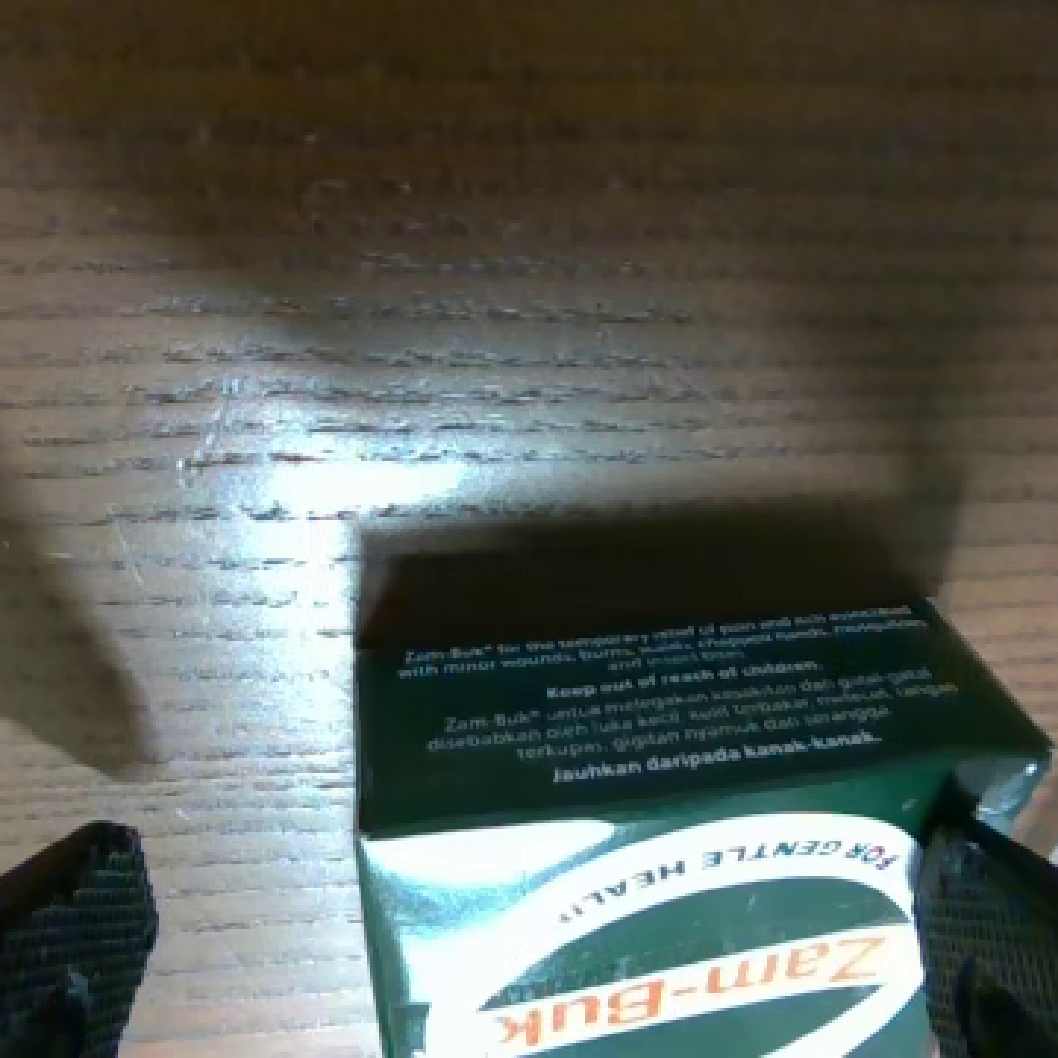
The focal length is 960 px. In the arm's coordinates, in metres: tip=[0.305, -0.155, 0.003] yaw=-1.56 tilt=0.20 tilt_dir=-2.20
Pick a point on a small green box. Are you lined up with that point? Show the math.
Small green box: at (650, 792)
Going straight down, the gripper lands at: (497, 869)
Offset right in the picture ≈ 0.012 m
Offset up in the picture ≈ 0.018 m
Picture right, in the arm's axes = (cos(yaw), sin(yaw)) = (cos(-1.56), sin(-1.56)) = (0.011, -1.000)
Picture up, in the arm's axes = (-sin(yaw), cos(yaw)) = (1.000, 0.011)
Move = offset right * picture right + offset up * picture up = 0.012 * (0.011, -1.000) + 0.018 * (1.000, 0.011) = (0.018, -0.012) m
Goal = tip + move = (0.305, -0.155) + (0.018, -0.012) = (0.323, -0.167) m
Distance to move = sqrt(0.018^2 + (-0.012)^2) = 0.022 m
Lined up (within 0.02 m)? 0.022 >= 0.02, so no
